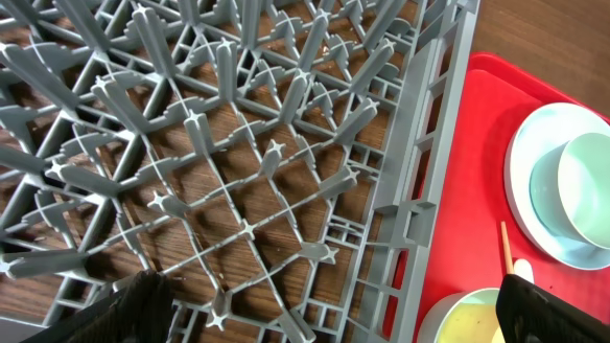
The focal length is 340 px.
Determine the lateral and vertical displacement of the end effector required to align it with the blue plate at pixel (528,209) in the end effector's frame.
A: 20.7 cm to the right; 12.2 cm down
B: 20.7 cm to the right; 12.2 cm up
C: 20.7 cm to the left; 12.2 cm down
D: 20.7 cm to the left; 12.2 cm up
A
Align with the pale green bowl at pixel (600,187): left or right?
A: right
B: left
A
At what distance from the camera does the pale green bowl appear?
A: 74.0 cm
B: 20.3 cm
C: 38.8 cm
C
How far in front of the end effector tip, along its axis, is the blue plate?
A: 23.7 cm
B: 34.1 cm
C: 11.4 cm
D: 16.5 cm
A
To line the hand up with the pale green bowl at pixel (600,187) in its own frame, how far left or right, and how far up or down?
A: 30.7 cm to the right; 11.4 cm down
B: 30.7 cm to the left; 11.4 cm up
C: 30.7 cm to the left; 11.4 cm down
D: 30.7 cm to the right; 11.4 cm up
A
